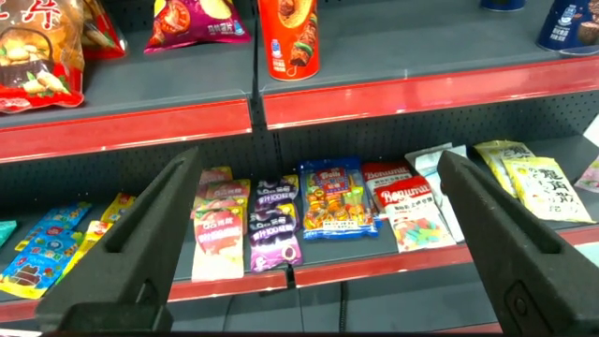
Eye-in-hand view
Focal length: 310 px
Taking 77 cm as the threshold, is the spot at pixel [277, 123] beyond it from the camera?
No

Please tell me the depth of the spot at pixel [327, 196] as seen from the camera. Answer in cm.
Roughly 71.8 cm.

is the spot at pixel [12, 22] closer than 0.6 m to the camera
Yes

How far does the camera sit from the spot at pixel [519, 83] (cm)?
About 36.0 cm from the camera.

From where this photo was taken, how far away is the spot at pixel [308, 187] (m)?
0.737 m.

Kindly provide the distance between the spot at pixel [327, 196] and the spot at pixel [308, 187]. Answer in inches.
Just about 2.0 in.

